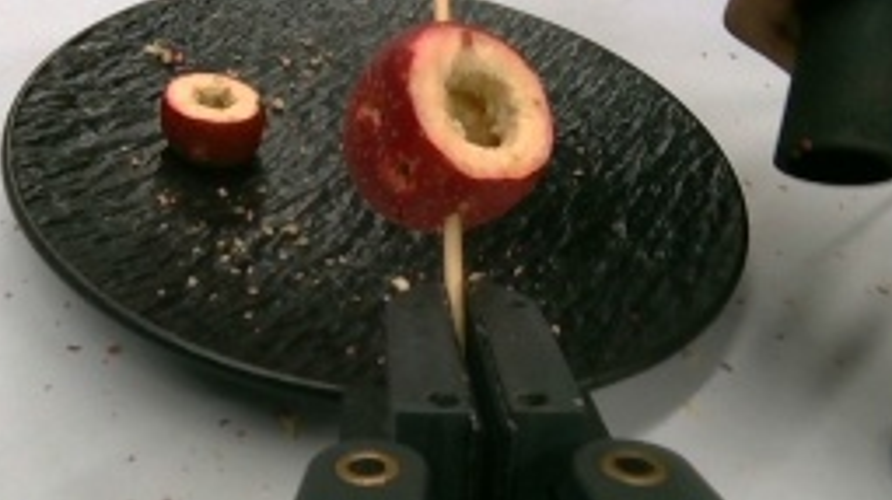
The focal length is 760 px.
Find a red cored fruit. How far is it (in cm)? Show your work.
Pixel: (446, 138)
Edge pixels: (348, 125), (550, 125)
Size in pixels = 550 − 348 = 202 px
Real size ≈ 2.5 cm
Depth = focal length × real size ÷ size in pixels = 760 × 2.5 ÷ 202 = 9.4 cm
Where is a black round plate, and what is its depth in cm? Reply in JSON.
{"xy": [246, 260], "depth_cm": 18.9}
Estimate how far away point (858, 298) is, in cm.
22.7
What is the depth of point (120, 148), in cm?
21.1
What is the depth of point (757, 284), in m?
0.226
